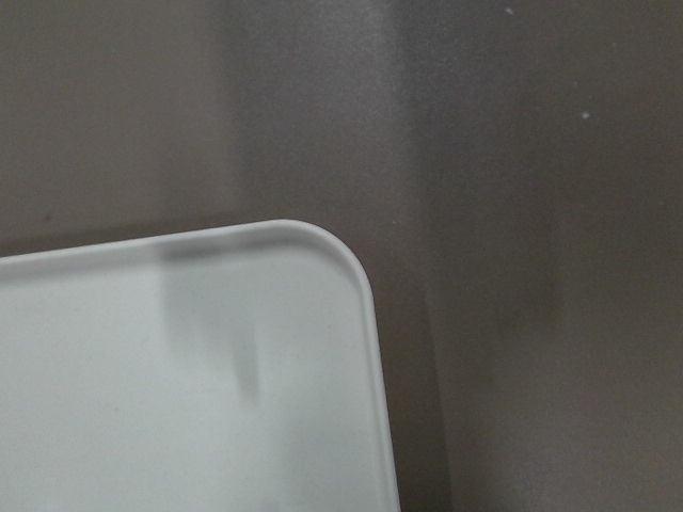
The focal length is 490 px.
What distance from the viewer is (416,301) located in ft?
0.640

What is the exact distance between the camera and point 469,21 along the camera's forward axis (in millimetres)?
190

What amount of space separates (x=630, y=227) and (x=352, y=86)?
0.118 metres

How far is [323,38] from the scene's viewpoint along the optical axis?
0.197 metres

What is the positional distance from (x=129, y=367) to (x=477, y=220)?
0.518 ft

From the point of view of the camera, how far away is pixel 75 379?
0.708ft

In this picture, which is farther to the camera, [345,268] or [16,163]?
[16,163]

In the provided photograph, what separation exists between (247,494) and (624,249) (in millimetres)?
179

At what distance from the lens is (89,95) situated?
0.212m

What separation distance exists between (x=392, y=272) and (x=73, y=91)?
0.158m

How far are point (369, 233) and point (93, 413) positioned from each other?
144 millimetres

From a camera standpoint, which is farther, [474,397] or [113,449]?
[113,449]

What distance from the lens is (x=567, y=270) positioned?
0.614ft

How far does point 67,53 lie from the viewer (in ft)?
0.697

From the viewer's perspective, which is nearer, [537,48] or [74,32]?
[537,48]

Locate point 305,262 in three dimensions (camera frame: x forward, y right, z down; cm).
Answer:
(19.9, -1.5, 0.3)

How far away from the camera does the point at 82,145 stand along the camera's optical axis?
0.697 ft

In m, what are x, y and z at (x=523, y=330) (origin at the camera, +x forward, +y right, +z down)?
(0.190, 0.069, 0.029)

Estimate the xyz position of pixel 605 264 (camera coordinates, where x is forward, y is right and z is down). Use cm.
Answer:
(18.5, 9.9, 0.4)

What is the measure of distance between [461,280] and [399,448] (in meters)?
0.072

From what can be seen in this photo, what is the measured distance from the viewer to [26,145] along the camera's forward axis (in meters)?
0.216
